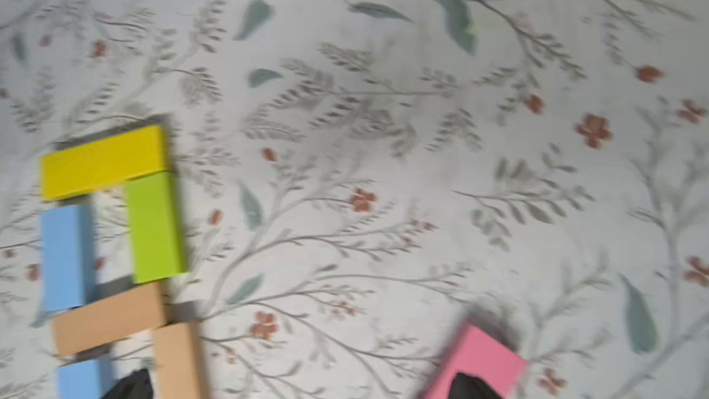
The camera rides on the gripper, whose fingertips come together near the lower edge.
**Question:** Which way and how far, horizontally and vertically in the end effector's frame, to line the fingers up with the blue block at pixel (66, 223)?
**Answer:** left by 15.6 cm; down by 4.8 cm

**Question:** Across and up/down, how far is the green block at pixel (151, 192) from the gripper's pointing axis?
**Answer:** left by 9.8 cm; down by 2.7 cm

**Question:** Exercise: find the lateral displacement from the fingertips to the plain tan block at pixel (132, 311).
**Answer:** left by 10.6 cm

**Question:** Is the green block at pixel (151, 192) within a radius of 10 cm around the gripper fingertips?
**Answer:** nope

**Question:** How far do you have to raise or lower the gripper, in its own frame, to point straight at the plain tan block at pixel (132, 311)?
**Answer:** down by 8.4 cm

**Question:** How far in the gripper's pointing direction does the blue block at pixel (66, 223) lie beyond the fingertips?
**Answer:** 14.7 cm

